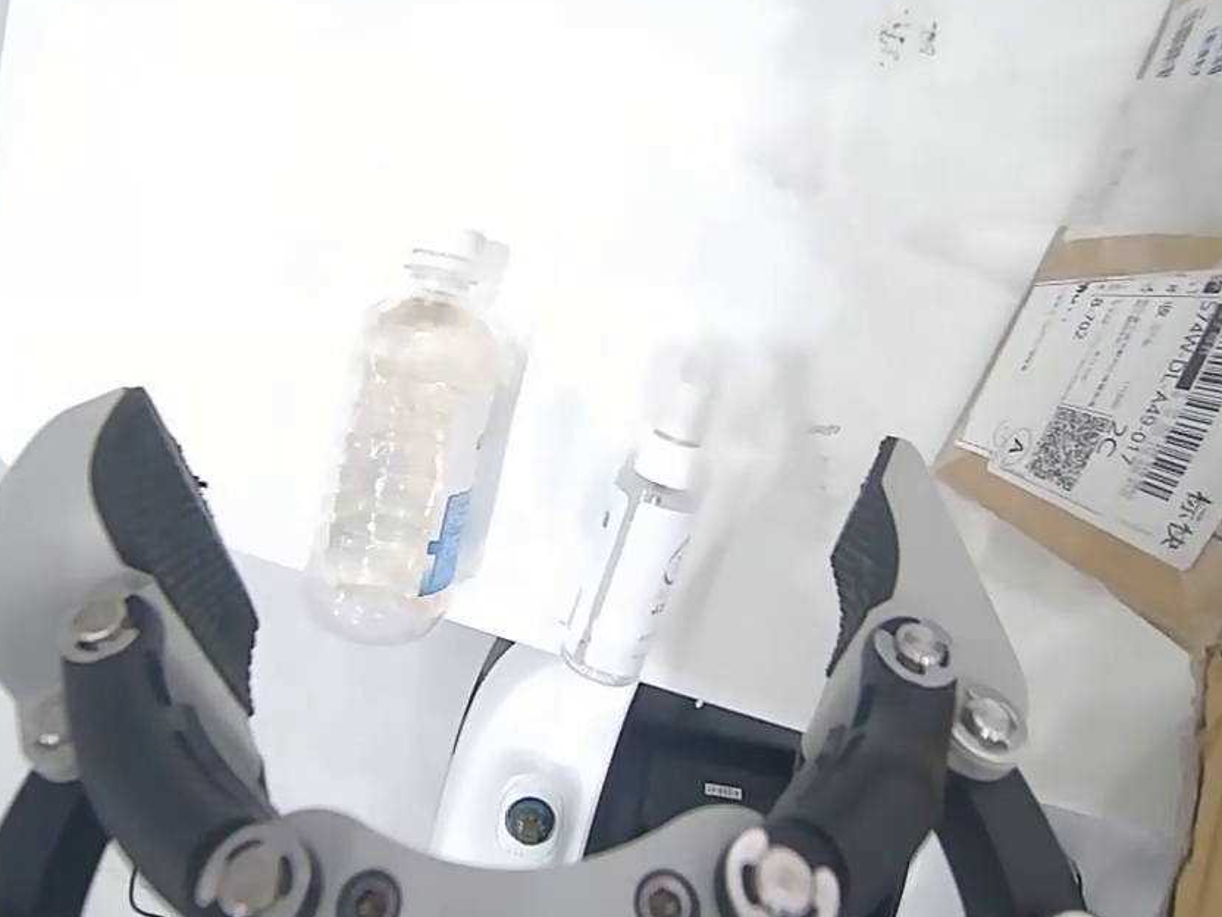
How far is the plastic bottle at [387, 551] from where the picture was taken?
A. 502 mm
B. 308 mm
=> B
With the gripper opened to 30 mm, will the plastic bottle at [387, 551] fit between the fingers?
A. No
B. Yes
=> A
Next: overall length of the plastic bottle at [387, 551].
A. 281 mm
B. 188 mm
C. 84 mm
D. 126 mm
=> B
